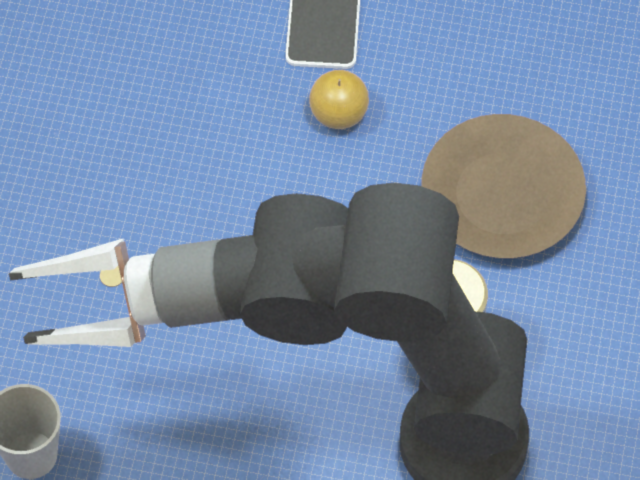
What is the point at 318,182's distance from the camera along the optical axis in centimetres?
267.1

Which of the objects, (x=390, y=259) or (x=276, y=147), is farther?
(x=276, y=147)

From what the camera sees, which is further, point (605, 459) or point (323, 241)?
point (605, 459)

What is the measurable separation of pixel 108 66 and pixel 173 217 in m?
0.195

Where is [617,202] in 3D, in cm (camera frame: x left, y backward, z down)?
(-30.5, -266.1, -3.8)

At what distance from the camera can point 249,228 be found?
2646 millimetres

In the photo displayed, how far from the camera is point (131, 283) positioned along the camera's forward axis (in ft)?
7.649

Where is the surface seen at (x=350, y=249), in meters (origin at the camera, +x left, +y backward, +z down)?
(-0.026, -2.189, 0.008)

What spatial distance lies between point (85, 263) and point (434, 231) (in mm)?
348

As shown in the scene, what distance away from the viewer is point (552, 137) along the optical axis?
2673mm

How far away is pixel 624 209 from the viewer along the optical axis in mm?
2657

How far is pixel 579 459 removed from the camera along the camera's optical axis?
252.9cm

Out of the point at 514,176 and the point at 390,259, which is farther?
the point at 514,176

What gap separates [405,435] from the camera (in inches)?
98.51

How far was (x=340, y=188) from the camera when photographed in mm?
2668

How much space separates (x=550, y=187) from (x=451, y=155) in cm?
10.7

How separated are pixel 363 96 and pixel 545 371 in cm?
34.4
